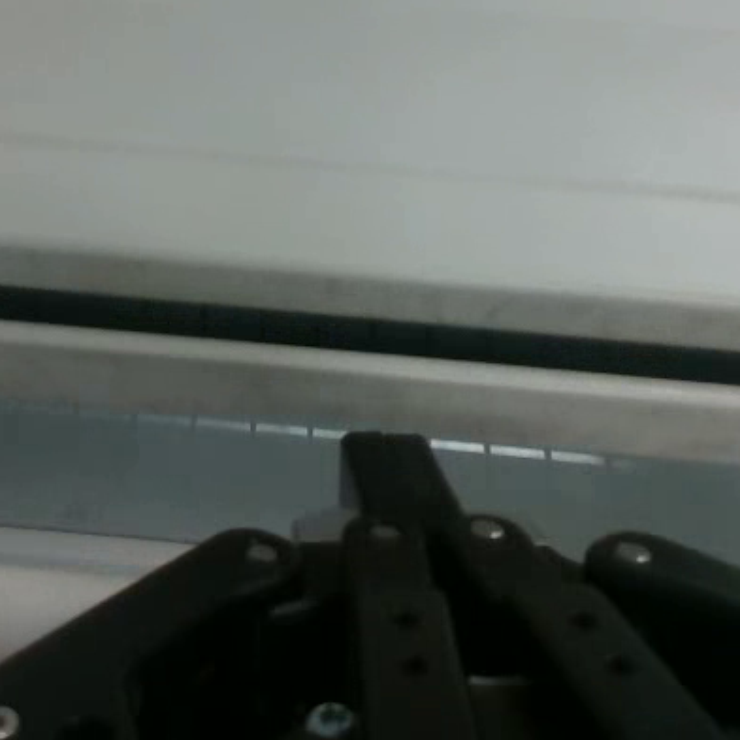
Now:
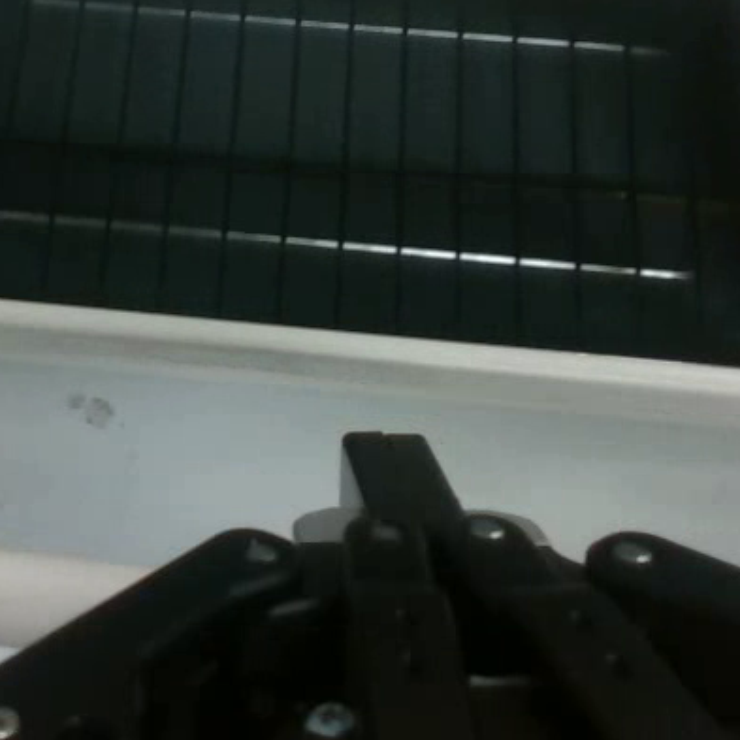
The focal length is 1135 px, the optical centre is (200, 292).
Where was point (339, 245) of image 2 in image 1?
[309, 428]
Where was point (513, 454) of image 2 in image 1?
hidden
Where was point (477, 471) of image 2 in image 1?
hidden
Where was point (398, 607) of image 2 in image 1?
on the gripper
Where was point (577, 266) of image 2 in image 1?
[547, 449]
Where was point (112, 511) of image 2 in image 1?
hidden
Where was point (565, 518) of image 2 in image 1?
hidden
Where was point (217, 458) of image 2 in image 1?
hidden
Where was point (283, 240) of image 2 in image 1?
[252, 422]
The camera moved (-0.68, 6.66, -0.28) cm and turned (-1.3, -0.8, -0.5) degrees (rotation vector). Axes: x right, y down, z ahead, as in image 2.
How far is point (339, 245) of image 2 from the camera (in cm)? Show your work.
In image 1: (309, 428)
Lens distortion: small
Corrected for the turn = (309, 428) rotated by (1.3, 0.8, 0.5) degrees = (324, 403)
Parallax in y = 403 - 245 = 158 px
Pixels from centre = 403 - 292 = 111 px
Depth = (focal length * move down - pixels from centre * move ahead) / parallax = (1135 * 6.66 - 111 * (-0.28)) / 158 = (7559.1 - (-31.08)) / 158 = 7590.18 / 158 = 48.0 cm
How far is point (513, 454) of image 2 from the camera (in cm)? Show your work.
In image 1: hidden, so can't triangulate
Depth by eye ≈ 48.1 cm
